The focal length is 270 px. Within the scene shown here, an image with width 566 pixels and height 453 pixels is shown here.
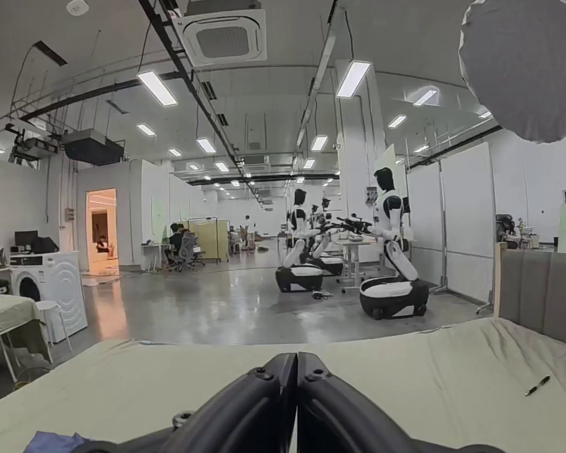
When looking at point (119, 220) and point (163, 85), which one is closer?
point (163, 85)

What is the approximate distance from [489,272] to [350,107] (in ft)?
17.055

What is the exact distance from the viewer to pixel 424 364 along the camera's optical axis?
29.93 inches

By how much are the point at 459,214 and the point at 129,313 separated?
4379mm

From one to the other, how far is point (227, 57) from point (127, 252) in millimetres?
5737

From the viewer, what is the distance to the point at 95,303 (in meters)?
3.484

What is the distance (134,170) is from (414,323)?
7.283 m

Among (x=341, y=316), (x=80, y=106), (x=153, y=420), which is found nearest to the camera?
(x=153, y=420)

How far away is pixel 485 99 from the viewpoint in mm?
1087

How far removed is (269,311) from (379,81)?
6.873 metres

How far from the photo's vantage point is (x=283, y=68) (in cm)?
642.4

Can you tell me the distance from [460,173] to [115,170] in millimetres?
7858

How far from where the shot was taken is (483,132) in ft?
22.392

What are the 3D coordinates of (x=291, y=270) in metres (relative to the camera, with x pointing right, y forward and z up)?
(0.118, 3.964, -0.656)

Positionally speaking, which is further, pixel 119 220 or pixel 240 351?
pixel 119 220

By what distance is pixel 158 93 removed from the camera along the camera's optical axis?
13.122ft

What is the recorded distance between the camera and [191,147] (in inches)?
326.46

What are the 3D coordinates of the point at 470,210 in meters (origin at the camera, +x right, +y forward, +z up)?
(2.142, 2.603, 0.209)

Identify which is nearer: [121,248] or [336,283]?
[336,283]

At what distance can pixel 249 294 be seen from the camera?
413.8 centimetres

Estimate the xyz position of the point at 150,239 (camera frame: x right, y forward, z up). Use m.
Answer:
(-3.663, 6.896, -0.336)

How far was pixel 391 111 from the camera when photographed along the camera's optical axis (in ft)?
25.574

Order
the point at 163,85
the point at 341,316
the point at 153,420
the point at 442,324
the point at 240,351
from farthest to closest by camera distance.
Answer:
the point at 163,85
the point at 341,316
the point at 442,324
the point at 240,351
the point at 153,420
